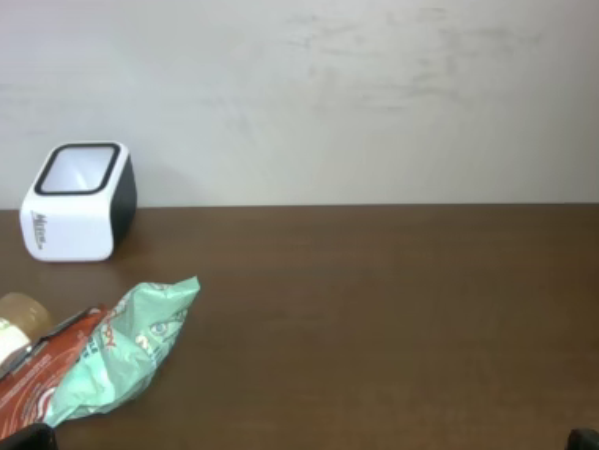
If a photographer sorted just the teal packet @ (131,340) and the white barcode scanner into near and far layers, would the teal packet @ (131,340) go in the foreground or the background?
The foreground
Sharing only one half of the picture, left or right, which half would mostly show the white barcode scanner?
Left
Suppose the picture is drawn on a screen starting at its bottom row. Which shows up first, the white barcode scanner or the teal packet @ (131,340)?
The teal packet
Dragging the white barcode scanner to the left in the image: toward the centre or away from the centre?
Away from the centre
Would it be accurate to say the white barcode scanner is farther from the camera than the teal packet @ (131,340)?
Yes
